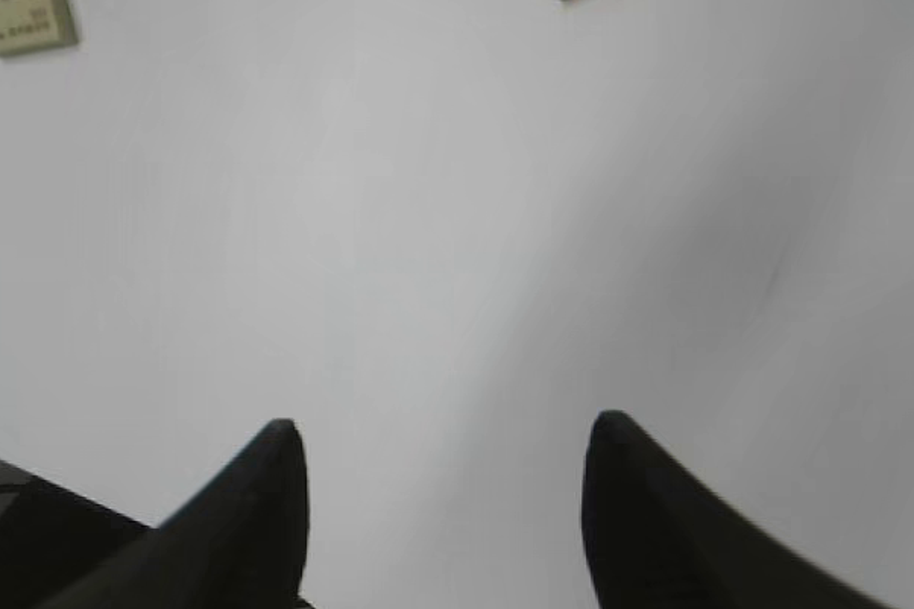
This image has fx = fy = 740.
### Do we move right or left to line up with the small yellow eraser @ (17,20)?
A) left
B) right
A

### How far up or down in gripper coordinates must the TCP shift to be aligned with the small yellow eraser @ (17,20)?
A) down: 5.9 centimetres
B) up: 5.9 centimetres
B

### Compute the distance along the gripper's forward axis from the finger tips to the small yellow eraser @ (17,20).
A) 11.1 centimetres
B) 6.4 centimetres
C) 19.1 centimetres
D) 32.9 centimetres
C

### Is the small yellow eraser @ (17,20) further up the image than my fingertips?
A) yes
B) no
A

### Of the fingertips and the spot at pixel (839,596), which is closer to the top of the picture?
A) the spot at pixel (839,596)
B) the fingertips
B

